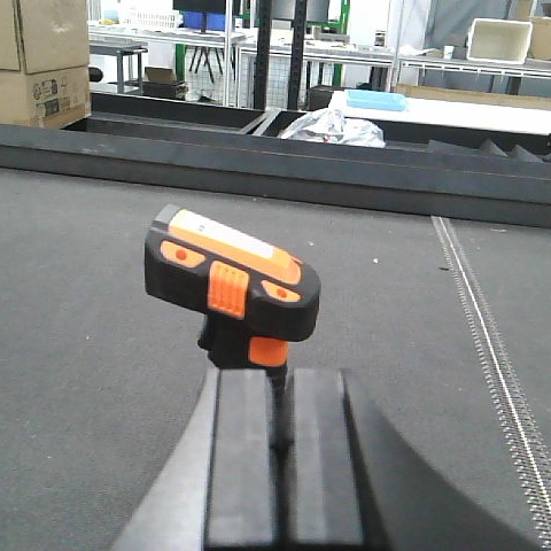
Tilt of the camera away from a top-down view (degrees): 64
